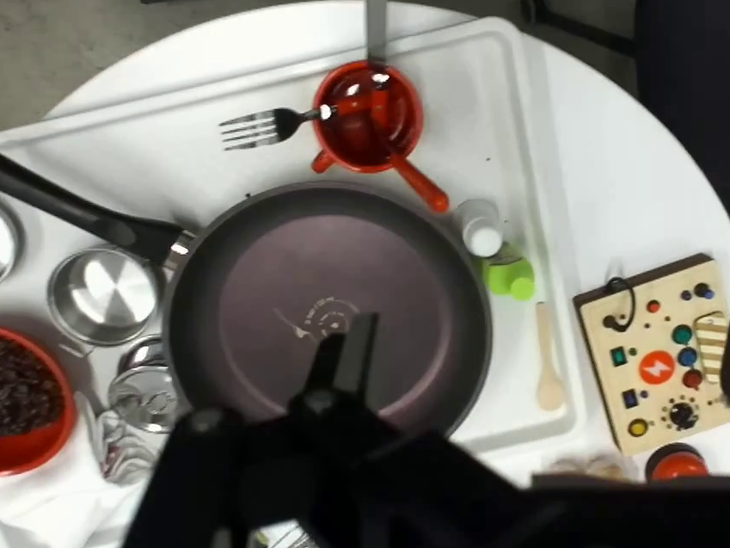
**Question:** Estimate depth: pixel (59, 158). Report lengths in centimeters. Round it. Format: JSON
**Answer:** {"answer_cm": 61}

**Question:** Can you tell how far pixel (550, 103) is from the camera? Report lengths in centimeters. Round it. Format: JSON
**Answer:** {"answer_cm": 60}

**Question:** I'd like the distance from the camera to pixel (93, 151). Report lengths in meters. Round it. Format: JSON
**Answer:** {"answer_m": 0.60}

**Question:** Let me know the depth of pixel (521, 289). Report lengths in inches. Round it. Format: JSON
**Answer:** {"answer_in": 22}

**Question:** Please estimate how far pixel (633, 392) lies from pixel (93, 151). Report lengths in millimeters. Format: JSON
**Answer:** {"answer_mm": 587}

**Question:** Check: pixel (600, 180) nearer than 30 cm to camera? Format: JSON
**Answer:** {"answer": false}

